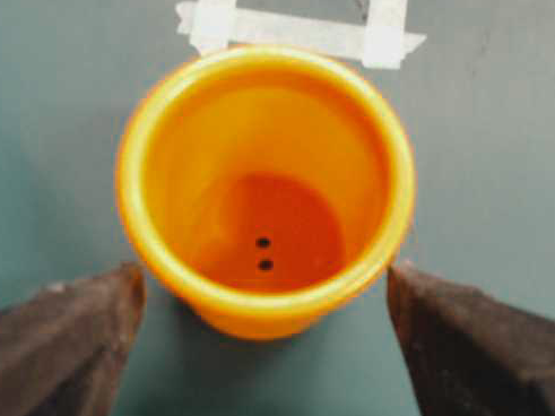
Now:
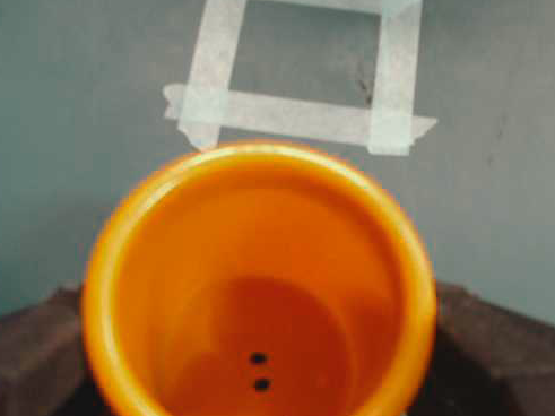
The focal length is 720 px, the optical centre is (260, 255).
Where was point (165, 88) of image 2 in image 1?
[177, 5]
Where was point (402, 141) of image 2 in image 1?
[394, 56]
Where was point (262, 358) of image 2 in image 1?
[267, 243]
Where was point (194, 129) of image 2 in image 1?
[205, 43]
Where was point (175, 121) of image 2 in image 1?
[187, 36]
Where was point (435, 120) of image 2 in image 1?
[424, 36]
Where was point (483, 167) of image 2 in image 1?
[467, 80]
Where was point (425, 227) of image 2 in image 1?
[413, 134]
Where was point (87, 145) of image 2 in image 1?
[107, 58]
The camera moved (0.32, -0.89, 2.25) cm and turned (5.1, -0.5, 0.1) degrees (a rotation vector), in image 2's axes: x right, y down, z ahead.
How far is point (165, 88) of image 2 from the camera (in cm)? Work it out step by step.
In image 1: (177, 5)
Lens distortion: small
Without the rotation = (177, 5) rotated by (-5.1, 0.5, -0.1) degrees = (185, 75)
Shift in x = 185 - 165 = 20 px
Pixels from centre = 185 - 260 = -75 px
Depth = (focal length * move right - pixels from centre * move ahead) / shift = (720 * 0.32 - (-75) * 2.25) / 20 = (230.4 - (-168.75)) / 20 = 399.15 / 20 = 20.0 cm
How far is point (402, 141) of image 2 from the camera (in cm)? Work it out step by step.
In image 1: (394, 56)
Lens distortion: small
Without the rotation = (394, 56) rotated by (-5.1, 0.5, -0.1) degrees = (397, 123)
Shift in y = 123 - 141 = -18 px
Pixels from centre = 123 - 255 = -132 px
Depth = (focal length * move down - pixels from centre * move ahead) / shift = (720 * (-0.89) - (-132) * 2.25) / (-18) = (-640.8 - (-297)) / (-18) = -343.8 / (-18) = 19.1 cm
